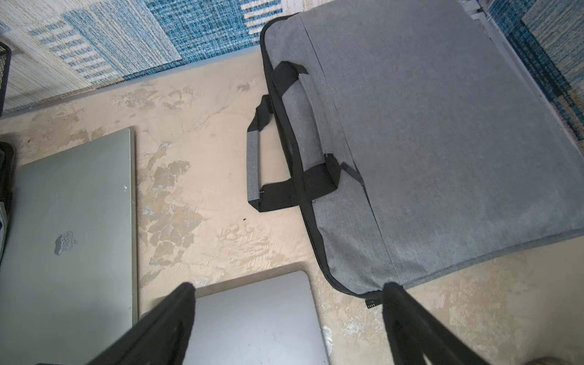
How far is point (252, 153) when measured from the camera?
0.31 m

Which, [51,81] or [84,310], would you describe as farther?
[51,81]

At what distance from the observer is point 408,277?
216 mm

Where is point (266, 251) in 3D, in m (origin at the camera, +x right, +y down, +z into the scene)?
(-0.029, 0.086, 0.270)

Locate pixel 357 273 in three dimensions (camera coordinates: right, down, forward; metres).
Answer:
(0.074, 0.092, 0.219)

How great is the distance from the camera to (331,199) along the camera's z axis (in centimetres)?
25.0

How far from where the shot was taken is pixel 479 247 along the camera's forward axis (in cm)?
21.9

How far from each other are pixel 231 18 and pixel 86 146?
33.0 centimetres

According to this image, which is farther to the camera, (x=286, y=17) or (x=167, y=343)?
(x=286, y=17)

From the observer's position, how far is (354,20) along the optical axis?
318mm

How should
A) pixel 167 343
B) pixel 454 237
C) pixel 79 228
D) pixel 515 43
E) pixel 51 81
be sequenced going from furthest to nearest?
pixel 51 81, pixel 515 43, pixel 79 228, pixel 454 237, pixel 167 343

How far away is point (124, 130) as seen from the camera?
350 mm

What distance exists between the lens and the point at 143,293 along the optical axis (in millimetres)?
278

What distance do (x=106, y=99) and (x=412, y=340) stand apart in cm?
55.6

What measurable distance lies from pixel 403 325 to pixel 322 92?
0.863 ft

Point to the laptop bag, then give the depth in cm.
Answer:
(443,142), 24.9 cm

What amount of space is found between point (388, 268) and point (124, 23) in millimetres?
530

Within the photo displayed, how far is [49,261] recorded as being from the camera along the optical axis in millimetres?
300
